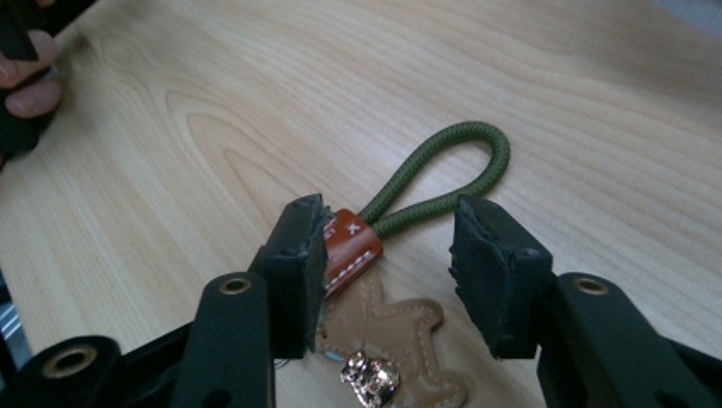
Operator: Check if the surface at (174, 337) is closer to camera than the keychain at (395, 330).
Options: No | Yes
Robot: Yes
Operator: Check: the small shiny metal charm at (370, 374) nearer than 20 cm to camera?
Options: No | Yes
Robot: Yes
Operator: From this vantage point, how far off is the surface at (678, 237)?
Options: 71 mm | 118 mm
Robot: 118 mm
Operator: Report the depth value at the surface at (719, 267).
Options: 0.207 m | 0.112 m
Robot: 0.112 m
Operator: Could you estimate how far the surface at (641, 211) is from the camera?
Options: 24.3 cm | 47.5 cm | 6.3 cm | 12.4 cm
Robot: 12.4 cm
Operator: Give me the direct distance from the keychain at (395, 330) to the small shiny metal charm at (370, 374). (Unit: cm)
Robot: 1.6 cm
